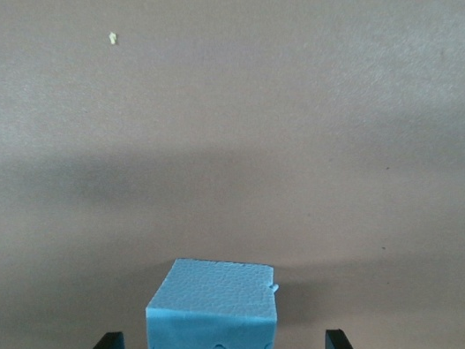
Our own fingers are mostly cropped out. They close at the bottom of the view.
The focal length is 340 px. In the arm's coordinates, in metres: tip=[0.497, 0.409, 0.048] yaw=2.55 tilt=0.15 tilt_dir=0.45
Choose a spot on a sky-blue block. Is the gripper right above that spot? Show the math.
Sky-blue block: pixel (212, 317)
Where the gripper would land: (225, 337)
Offset right in the image ≈ -0.003 m
Offset up in the image ≈ 0.021 m
Image right, in the arm's axes = (cos(yaw), sin(yaw)) = (cos(2.55), sin(2.55)) = (-0.830, 0.558)
Image up, in the arm's axes = (-sin(yaw), cos(yaw)) = (-0.558, -0.830)
Move = offset right · image right + offset up · image up = -0.003 · (-0.830, 0.558) + 0.021 · (-0.558, -0.830) = (-0.009, -0.019) m
Target = tip + move = (0.497, 0.409) + (-0.009, -0.019) = (0.488, 0.390) m
Distance to move = √((-0.009)² + (-0.019)²) = 0.021 m
Lined up (within 0.02 m)? 0.021 ≥ 0.02, so no
